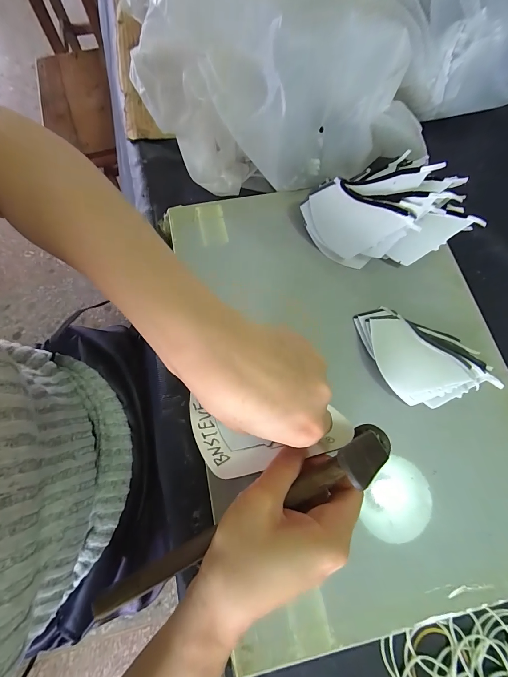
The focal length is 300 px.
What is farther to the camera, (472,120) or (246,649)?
(472,120)

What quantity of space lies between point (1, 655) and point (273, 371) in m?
0.184

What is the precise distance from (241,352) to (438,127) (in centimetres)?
42.3

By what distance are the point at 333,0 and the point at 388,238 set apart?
0.215m

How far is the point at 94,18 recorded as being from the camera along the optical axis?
1.012 meters

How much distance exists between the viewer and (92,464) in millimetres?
267

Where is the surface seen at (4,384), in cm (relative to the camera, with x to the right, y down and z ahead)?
(-13.7, 2.5, 16.4)

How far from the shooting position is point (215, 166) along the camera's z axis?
0.341m

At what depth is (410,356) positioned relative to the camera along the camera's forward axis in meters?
0.267

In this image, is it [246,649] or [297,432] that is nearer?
[297,432]

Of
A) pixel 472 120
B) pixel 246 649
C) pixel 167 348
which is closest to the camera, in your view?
pixel 167 348

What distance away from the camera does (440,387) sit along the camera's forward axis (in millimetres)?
259

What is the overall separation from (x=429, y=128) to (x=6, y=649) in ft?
1.928

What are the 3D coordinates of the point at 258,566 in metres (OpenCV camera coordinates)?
(0.002, 0.120, 0.158)

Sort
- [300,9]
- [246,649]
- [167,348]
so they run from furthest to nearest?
[300,9], [246,649], [167,348]

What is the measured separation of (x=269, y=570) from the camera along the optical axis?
157mm

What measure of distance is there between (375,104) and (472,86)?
16.7cm

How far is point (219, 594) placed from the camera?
157mm

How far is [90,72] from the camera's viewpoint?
2.386ft

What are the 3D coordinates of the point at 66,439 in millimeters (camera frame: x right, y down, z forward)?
(-157, 84, 250)

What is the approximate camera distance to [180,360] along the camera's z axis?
0.555ft

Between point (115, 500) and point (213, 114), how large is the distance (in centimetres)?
40.3

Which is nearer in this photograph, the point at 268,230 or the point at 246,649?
the point at 246,649
